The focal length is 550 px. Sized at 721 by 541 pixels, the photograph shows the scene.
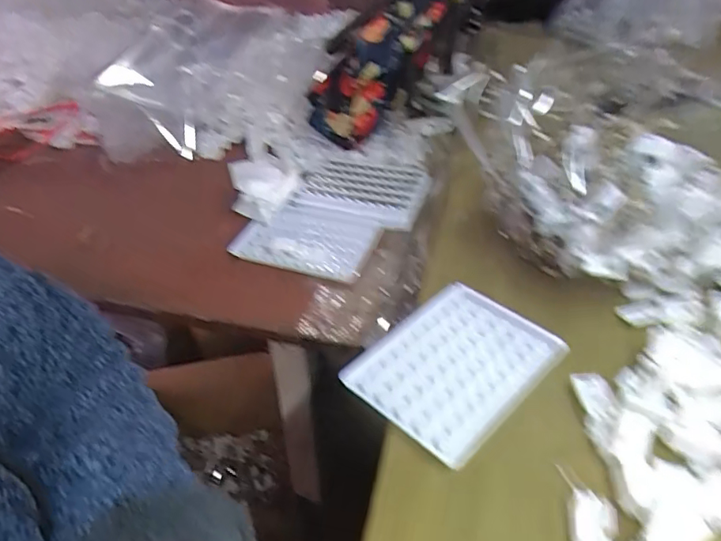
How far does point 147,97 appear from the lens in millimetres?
728

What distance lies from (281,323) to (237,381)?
63.1 cm

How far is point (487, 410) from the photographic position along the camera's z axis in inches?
13.42

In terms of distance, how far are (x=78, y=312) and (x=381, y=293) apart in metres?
0.24

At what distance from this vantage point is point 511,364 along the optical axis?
37.2cm

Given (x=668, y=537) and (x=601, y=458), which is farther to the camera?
(x=601, y=458)

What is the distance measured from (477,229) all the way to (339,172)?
0.675 feet

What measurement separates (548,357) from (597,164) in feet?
0.50

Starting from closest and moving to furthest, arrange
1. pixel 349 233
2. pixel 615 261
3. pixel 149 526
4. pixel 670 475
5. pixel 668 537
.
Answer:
pixel 149 526 < pixel 668 537 < pixel 670 475 < pixel 615 261 < pixel 349 233

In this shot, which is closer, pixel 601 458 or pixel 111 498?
pixel 111 498

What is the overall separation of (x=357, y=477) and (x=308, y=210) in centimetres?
41.2

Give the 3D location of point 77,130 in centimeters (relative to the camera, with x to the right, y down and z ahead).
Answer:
(-38.8, -19.3, 75.1)

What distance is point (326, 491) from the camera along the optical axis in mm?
796

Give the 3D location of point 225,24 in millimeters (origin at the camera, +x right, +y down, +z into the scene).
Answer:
(-231, -421, 938)

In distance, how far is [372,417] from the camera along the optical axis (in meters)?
0.72

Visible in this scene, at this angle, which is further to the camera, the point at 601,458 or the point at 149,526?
the point at 601,458

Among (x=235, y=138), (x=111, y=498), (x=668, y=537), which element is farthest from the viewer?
(x=235, y=138)

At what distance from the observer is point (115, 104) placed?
72.7 cm

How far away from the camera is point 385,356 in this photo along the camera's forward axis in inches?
14.75

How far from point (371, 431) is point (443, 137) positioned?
394 millimetres

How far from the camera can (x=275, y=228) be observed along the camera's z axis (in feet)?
1.87

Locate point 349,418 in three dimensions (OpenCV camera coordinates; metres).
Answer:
(-0.015, 0.199, 0.733)

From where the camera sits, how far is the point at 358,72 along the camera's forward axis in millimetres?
578
